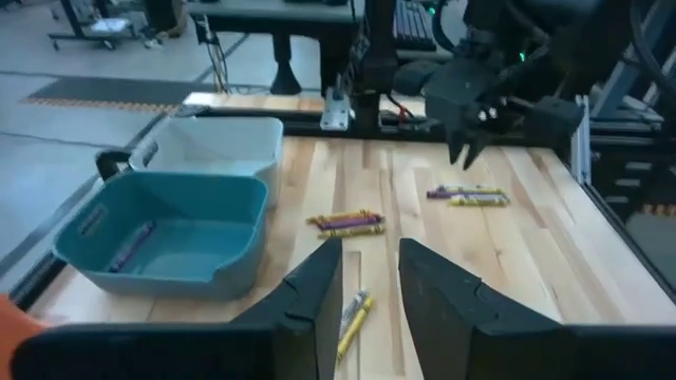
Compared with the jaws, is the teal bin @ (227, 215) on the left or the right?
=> left
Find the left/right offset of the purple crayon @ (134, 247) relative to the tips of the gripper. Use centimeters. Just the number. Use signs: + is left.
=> 27.3
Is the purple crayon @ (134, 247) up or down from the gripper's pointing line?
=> down
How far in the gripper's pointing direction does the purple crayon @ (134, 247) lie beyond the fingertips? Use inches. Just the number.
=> 11.2
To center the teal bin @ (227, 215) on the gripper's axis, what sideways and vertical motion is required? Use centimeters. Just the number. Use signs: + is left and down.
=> [16.5, 13.1]
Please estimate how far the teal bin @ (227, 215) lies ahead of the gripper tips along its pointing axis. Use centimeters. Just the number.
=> 32.7
